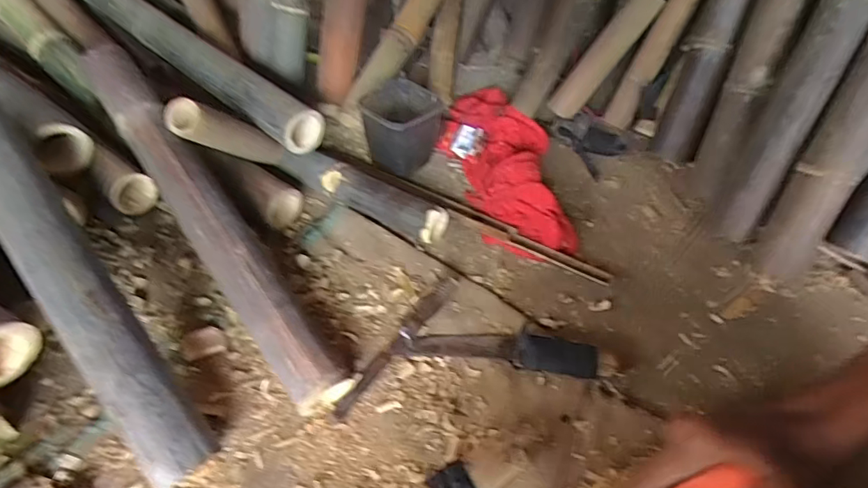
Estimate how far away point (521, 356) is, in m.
0.65
